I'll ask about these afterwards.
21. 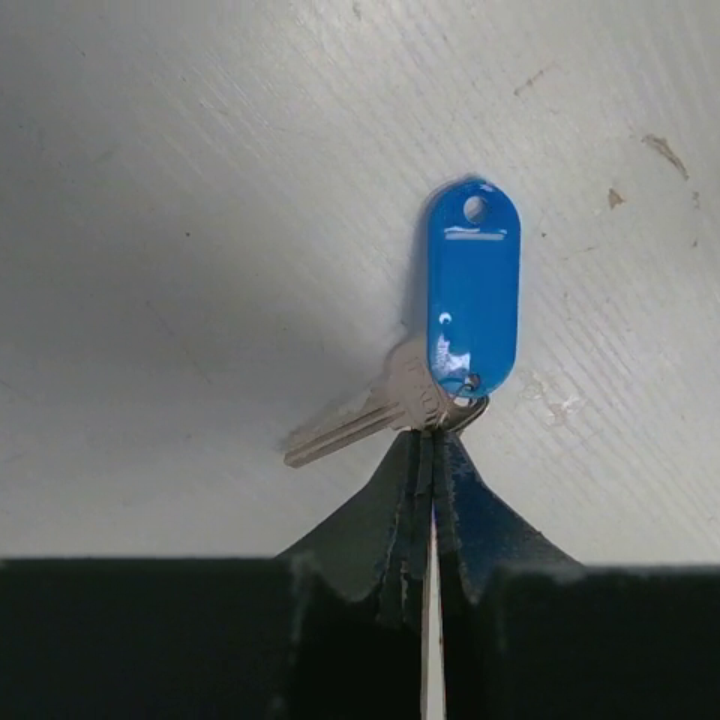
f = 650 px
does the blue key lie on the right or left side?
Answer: right
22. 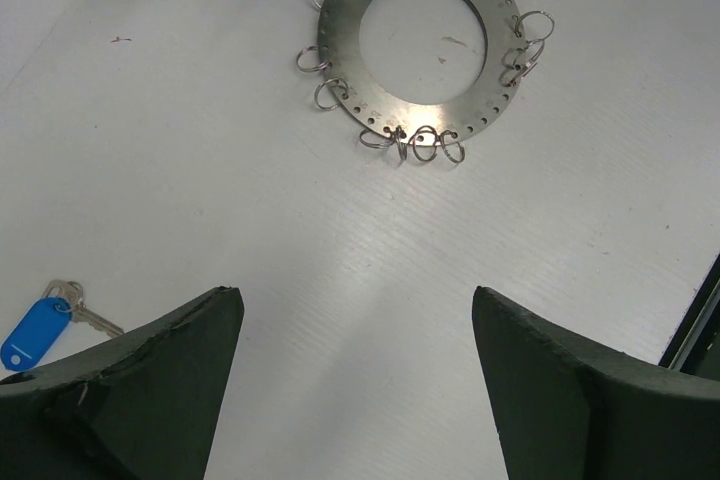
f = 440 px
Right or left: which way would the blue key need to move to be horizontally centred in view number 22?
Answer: right
